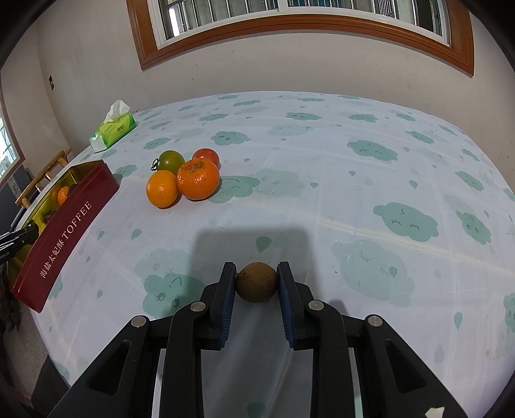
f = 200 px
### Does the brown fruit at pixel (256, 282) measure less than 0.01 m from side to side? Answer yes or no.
No

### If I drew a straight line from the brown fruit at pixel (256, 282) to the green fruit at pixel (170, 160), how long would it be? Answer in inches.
7.0 in

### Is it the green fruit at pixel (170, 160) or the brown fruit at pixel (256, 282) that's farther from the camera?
The green fruit

